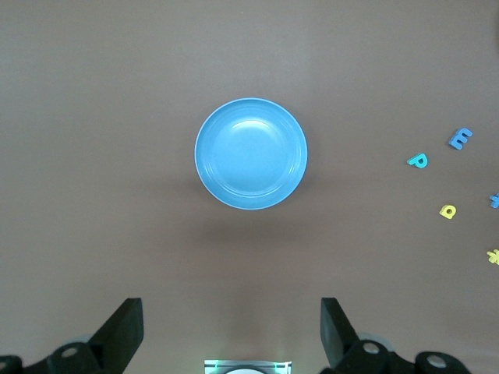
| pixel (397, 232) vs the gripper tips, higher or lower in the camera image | higher |
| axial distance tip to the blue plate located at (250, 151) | 393 mm |
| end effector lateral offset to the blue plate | 7 mm right |
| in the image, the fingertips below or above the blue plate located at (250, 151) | below |
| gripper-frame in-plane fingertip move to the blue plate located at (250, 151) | 7 mm right, then 98 mm up |
